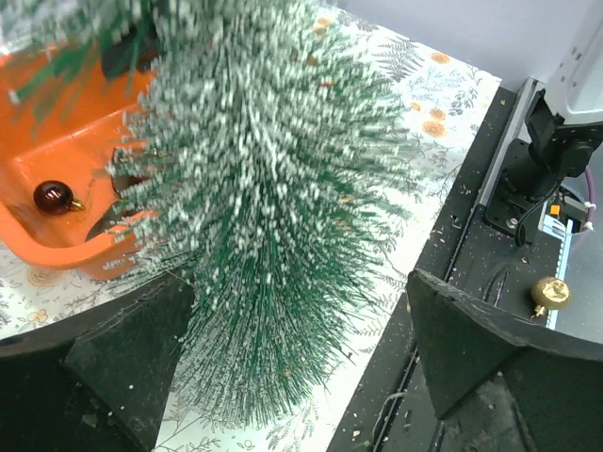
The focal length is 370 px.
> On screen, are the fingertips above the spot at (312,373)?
Yes.
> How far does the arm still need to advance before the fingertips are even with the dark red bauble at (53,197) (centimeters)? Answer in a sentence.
Counting only the direction the gripper points, the dark red bauble at (53,197) is ahead of the jaw tips by 19.7 centimeters.
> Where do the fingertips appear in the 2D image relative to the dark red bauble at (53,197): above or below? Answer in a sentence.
In the 2D image, the fingertips are below the dark red bauble at (53,197).
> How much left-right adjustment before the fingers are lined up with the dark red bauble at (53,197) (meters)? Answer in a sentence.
In the left-right direction, the dark red bauble at (53,197) is displaced from the claw by 0.269 meters left.
